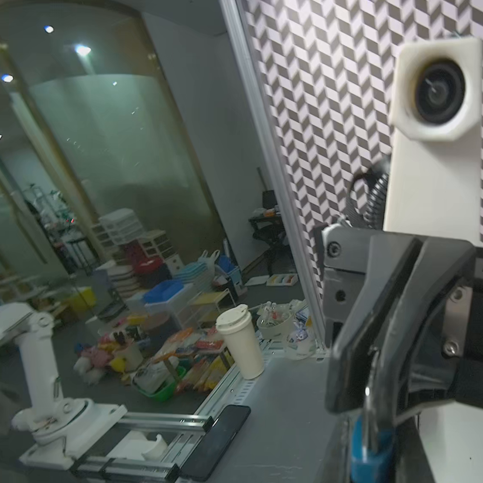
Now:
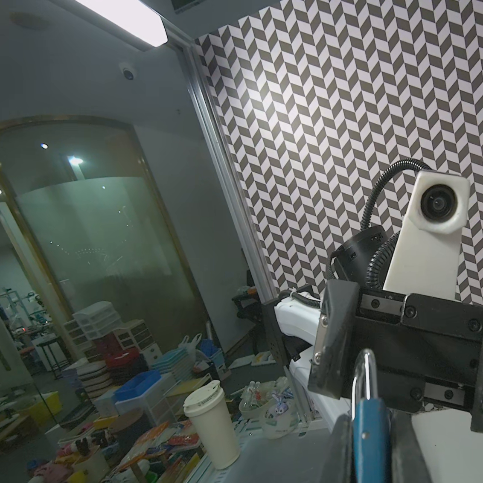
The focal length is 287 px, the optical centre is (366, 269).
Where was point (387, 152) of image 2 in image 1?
hidden
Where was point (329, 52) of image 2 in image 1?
out of view
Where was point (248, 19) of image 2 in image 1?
out of view
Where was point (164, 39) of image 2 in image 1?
out of view
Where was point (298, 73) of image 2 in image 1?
out of view
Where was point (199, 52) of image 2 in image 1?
out of view
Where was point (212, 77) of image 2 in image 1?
out of view
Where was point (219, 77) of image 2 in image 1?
out of view
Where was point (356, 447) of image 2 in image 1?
on the gripper
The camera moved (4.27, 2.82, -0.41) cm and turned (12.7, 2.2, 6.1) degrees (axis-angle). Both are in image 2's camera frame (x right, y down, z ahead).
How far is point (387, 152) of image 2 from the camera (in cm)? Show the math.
Same point in image 1: hidden, so can't triangulate
Estimated depth ≈ 62.4 cm
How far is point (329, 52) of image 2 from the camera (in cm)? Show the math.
Same point in image 1: out of view, so can't triangulate
Estimated depth ≈ 58.8 cm
